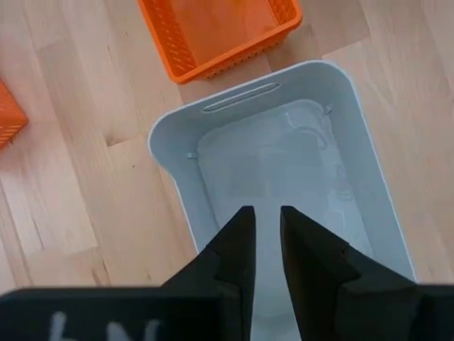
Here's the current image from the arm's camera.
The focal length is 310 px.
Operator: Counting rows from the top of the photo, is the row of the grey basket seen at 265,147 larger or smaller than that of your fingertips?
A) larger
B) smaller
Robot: B
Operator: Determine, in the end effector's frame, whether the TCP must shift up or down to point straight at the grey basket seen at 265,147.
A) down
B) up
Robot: A
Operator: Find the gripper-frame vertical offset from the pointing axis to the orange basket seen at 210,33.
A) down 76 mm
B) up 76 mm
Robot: B
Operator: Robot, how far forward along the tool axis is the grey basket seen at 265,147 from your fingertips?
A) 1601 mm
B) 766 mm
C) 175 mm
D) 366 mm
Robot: C
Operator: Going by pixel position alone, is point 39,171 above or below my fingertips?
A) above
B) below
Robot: A
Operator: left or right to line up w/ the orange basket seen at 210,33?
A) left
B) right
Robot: A
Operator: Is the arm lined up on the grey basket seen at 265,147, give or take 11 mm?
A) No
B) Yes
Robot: A
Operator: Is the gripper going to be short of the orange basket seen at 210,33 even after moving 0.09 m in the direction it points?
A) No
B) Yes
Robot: B
